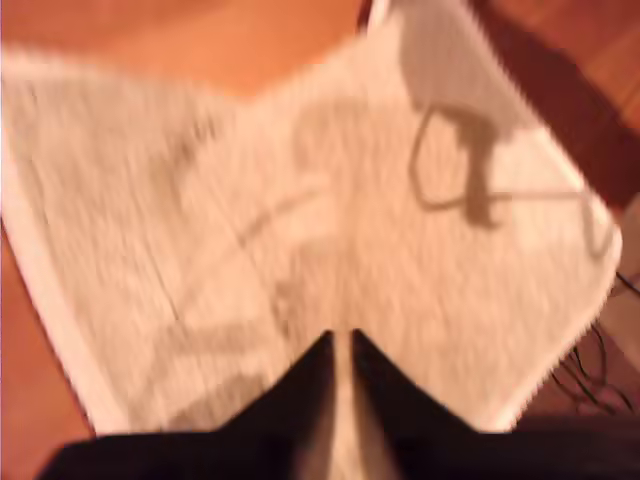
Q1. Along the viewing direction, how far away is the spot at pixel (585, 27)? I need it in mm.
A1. 316 millimetres

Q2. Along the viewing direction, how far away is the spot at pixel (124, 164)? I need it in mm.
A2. 187 millimetres

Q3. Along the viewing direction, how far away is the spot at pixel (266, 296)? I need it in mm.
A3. 197 millimetres

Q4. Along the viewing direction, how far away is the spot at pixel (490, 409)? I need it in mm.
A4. 225 millimetres

